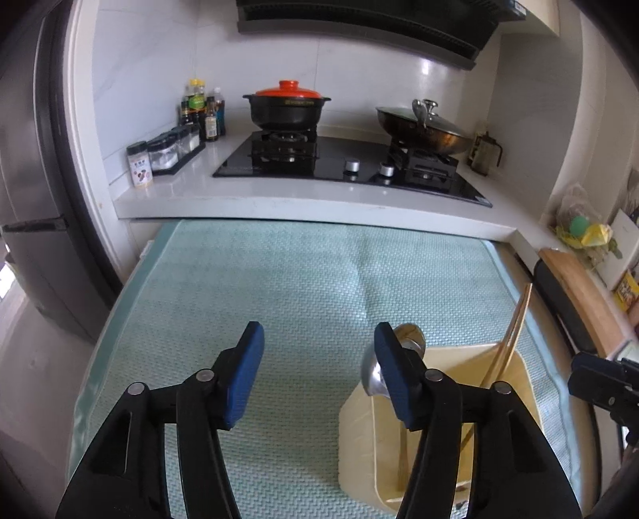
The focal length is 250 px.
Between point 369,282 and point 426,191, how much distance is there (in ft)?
1.037

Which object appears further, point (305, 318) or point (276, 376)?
point (305, 318)

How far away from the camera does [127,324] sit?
0.921ft

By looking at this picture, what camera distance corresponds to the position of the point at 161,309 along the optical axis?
0.312 meters

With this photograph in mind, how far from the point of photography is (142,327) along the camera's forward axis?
28.4 cm

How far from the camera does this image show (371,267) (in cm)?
41.9

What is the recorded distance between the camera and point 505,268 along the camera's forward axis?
18.02 inches

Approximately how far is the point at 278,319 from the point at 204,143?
27.16 inches

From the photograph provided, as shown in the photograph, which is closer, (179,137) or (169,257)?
(169,257)

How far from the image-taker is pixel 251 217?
18.78 inches

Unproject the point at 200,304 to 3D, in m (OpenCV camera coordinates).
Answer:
(-0.170, 0.059, 0.328)

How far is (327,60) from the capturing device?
2.234 feet

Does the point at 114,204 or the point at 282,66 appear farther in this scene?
the point at 282,66

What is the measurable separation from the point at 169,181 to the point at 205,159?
148 mm

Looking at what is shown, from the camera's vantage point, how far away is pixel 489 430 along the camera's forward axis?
0.049 metres

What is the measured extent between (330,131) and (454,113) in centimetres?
55.2

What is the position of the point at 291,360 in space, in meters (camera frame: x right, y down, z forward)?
(-0.032, 0.117, 0.284)

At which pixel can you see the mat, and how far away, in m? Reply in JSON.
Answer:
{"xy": [280, 288], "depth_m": 0.367}
